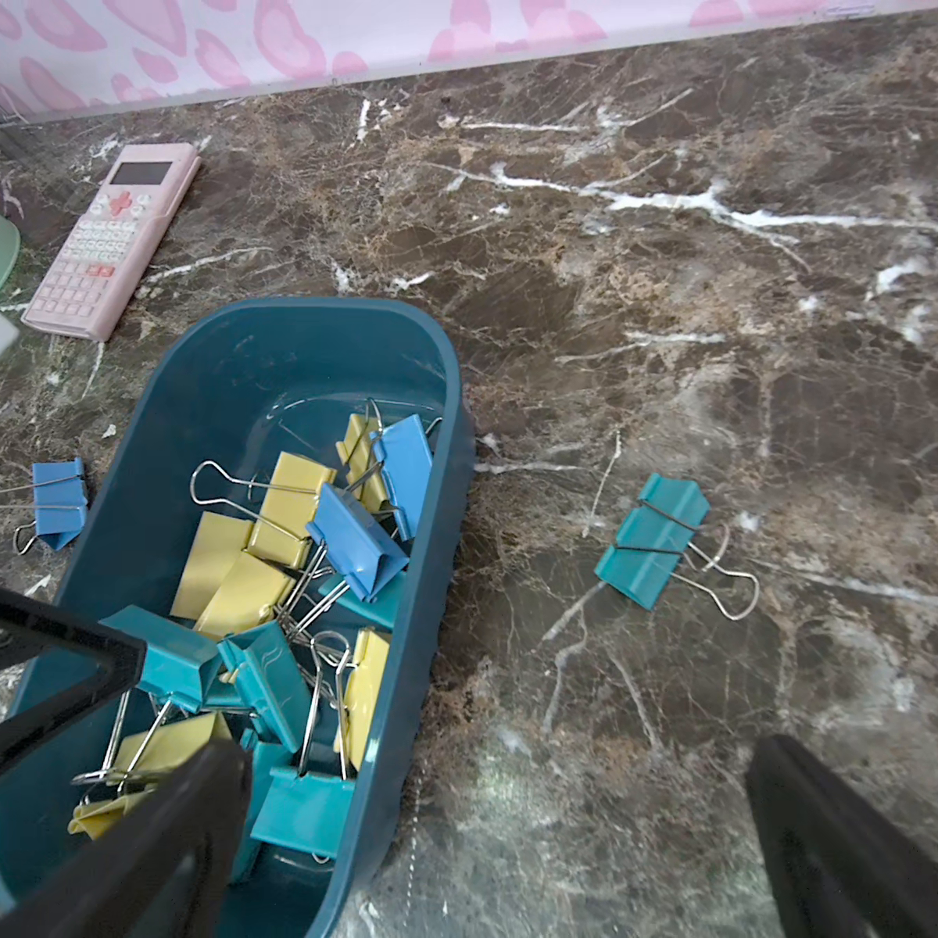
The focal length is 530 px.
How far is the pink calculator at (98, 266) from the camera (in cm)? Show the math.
True size ~ 16.4 cm
Edges: (61, 334), (166, 144)
Size in the image = sqrt((166 - 61)**2 + (334 - 144)**2) = 217 px
Distance = focal length * true size / size in the image = 530 * 16.4 / 217 = 40.1 cm
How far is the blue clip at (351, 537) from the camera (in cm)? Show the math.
True size ~ 2.8 cm
Edges: (328, 558), (373, 518)
Size in the image = sqrt((373 - 328)**2 + (558 - 518)**2) = 60 px
Distance = focal length * true size / size in the image = 530 * 2.8 / 60 = 24.7 cm
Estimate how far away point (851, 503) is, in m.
0.219
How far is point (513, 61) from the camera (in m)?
0.367
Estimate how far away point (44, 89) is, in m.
0.537
